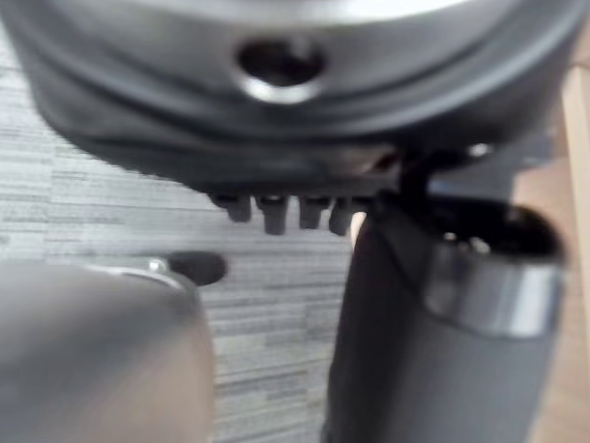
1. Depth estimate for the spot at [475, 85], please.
0.044 meters
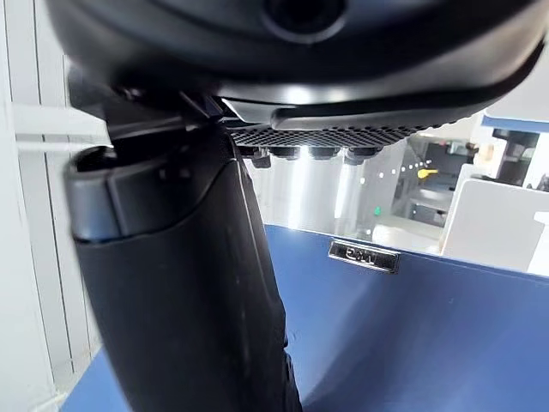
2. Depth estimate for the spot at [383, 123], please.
0.068 meters
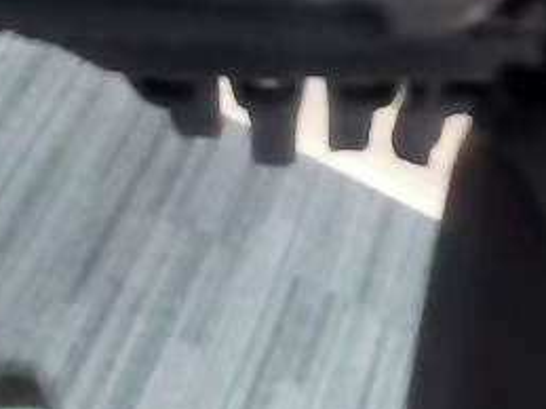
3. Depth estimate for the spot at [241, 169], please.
0.626 meters
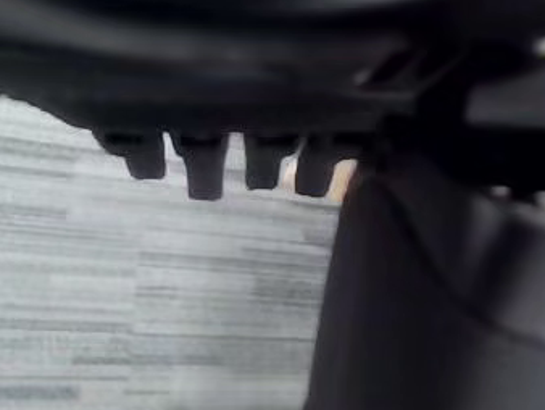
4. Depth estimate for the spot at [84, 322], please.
0.528 meters
